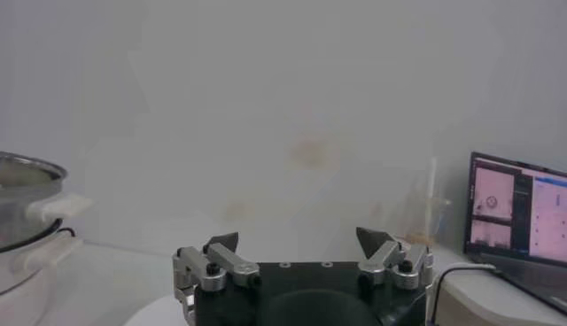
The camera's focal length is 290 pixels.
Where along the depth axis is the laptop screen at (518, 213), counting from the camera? I'd say 0.684 meters.
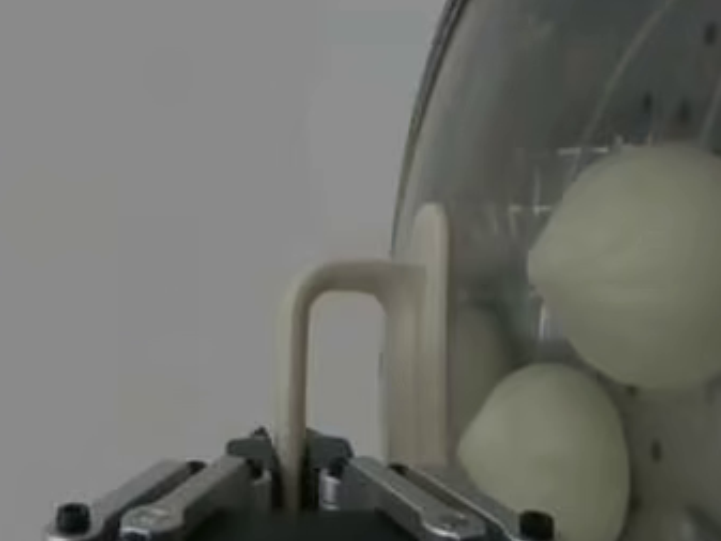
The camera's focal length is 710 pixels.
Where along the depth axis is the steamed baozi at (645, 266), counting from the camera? I'd say 0.198 meters.
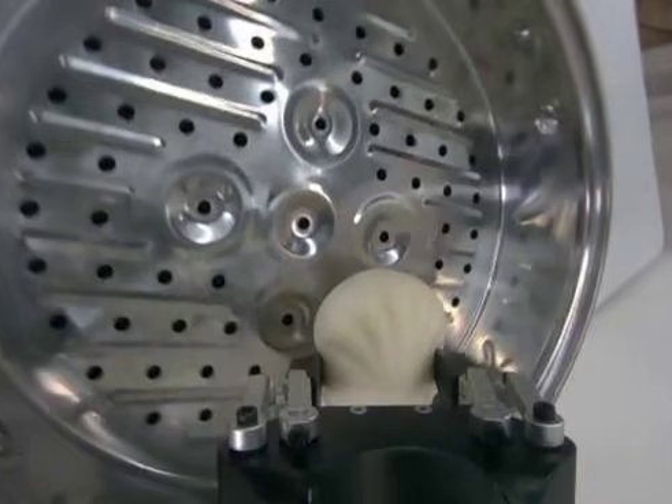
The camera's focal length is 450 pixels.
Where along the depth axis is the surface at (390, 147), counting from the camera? I'd say 0.256 meters.
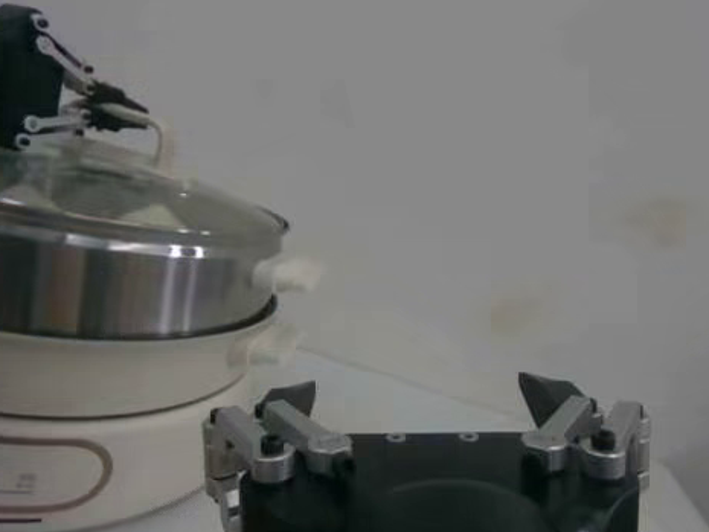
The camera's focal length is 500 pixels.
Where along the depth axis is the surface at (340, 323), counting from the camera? I'd say 0.751 meters.
